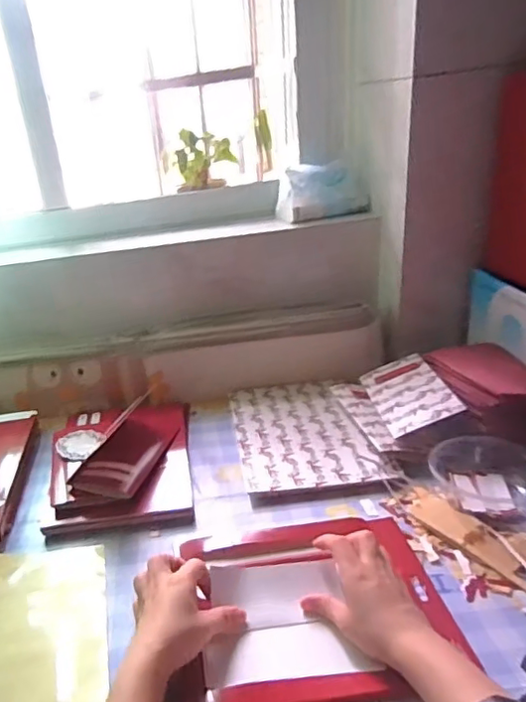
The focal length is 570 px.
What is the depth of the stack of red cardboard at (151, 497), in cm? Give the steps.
Endpoints: (50, 474), (191, 475)
Real size ≈ 18.7 cm
Apparent size = √((191 − 50)² + (475 − 474)²) = 141 px
Distance from the camera = focal length × real size ÷ apparent size = 570 × 18.7 ÷ 141 = 75.6 cm
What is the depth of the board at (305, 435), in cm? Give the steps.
Endpoints: (247, 491), (401, 474)
Real size ≈ 20.9 cm
Apparent size = √((401 − 247)² + (491 − 474)²) = 155 px
Distance from the camera = focal length × real size ÷ apparent size = 570 × 20.9 ÷ 155 = 76.9 cm
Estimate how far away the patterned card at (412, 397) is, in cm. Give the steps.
Endpoints: (377, 414), (443, 380)
Real size ≈ 9.6 cm
Apparent size = √((443 − 377)² + (414 − 380)²) = 74 px
Distance from the camera = focal length × real size ÷ apparent size = 570 × 9.6 ÷ 74 = 73.9 cm
